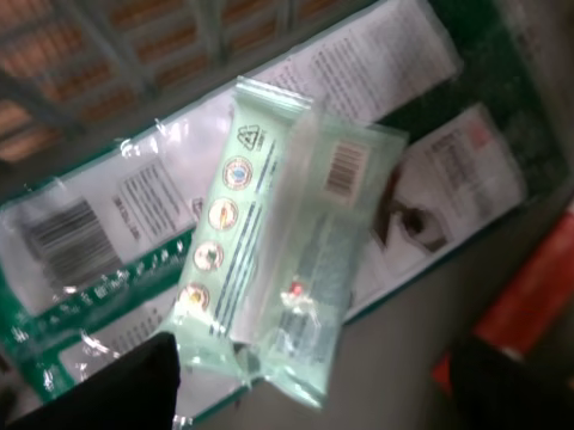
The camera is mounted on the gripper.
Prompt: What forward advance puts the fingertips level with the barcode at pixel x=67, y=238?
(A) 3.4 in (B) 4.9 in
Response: (A)

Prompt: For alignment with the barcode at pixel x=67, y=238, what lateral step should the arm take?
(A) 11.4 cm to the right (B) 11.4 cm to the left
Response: (B)

